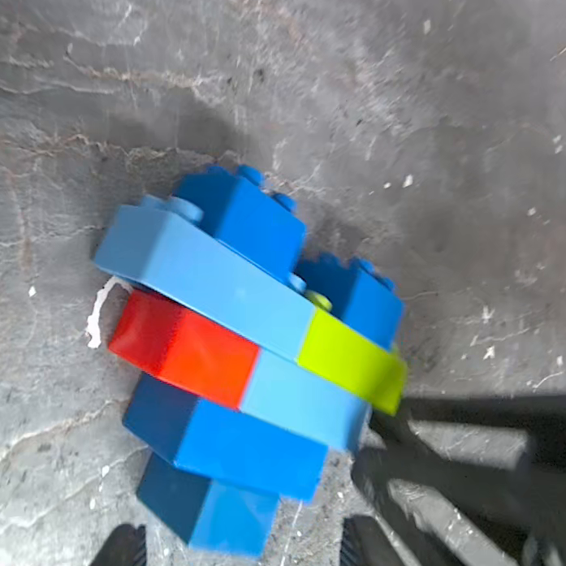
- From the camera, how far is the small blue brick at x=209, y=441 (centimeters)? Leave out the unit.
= 15.7
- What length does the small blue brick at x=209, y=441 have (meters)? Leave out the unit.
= 0.069
